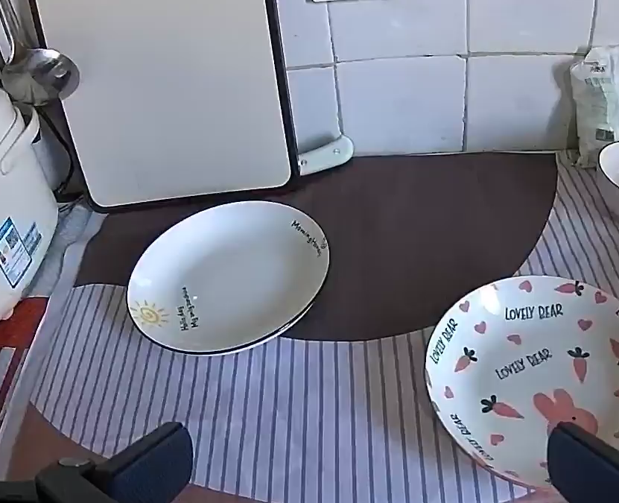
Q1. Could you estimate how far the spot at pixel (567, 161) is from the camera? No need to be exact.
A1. 63 centimetres.

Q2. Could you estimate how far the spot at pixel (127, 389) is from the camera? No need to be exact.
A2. 47 centimetres.

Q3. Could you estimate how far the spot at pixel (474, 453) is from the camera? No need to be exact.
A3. 34 centimetres.

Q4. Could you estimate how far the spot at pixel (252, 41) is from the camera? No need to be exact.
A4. 55 centimetres.

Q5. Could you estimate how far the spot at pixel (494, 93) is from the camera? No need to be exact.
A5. 62 centimetres.

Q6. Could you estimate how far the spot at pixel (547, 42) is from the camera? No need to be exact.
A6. 56 centimetres.

